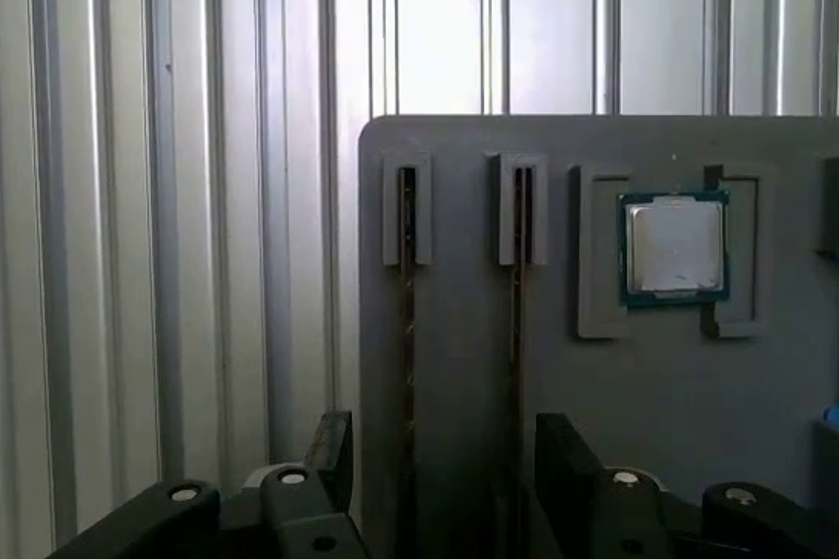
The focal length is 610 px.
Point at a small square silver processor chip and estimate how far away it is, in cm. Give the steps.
Position in the image: (672, 231)
Edges: (672, 195), (676, 298)
Apparent size = sqrt((676 - 672)**2 + (298 - 195)**2) = 103 px
True size ~ 3.4 cm
Depth = focal length * true size / apparent size = 610 * 3.4 / 103 = 20.1 cm
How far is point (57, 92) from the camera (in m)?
0.213
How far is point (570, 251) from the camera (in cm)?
20.6
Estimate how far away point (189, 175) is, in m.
0.214
